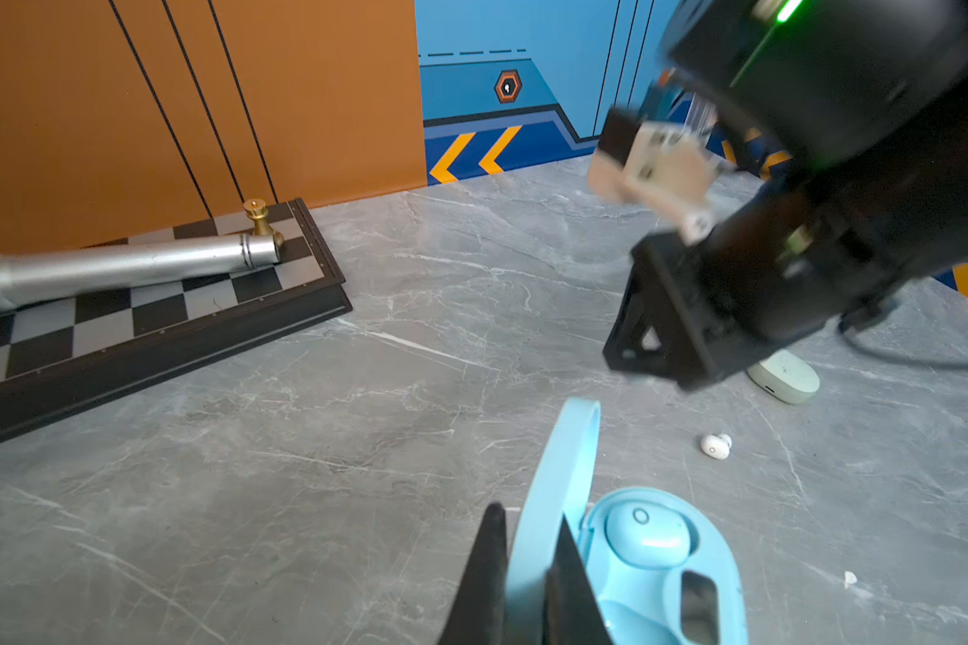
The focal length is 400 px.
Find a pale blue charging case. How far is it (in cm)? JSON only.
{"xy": [655, 552], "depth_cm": 10.3}
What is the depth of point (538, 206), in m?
0.583
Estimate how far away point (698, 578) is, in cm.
10.0
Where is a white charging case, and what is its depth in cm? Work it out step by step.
Pixel: (783, 373)
Edges: (772, 394), (797, 358)
Size in pixels = sqrt((797 - 772)**2 + (394 - 358)**2) = 44 px
Physical size ~ 4.1 cm
Distance from the camera = focal length * physical size / size in pixels = 400 * 4.1 / 44 = 37.3 cm
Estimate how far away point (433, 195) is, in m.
0.575
